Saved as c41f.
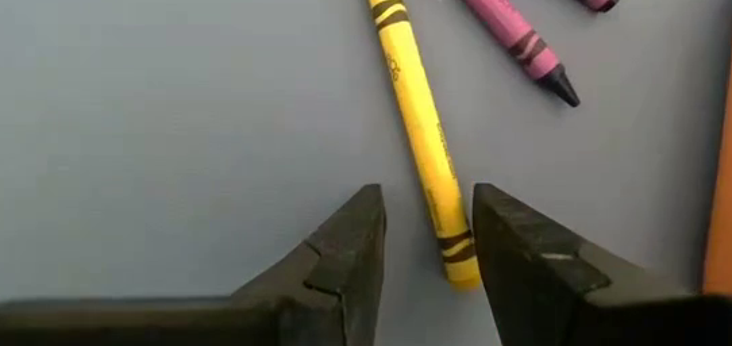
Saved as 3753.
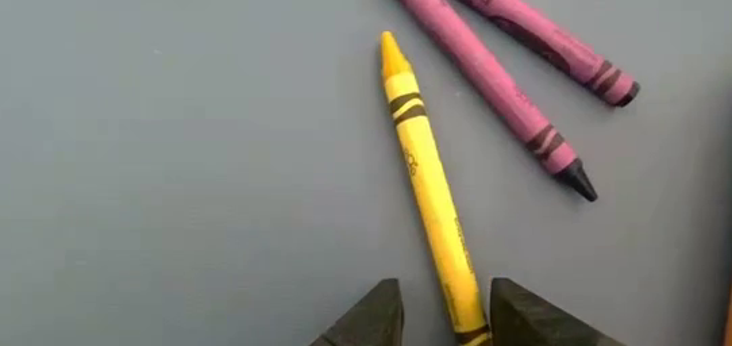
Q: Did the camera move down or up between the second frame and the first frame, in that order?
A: down
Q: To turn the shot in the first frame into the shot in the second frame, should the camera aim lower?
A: no
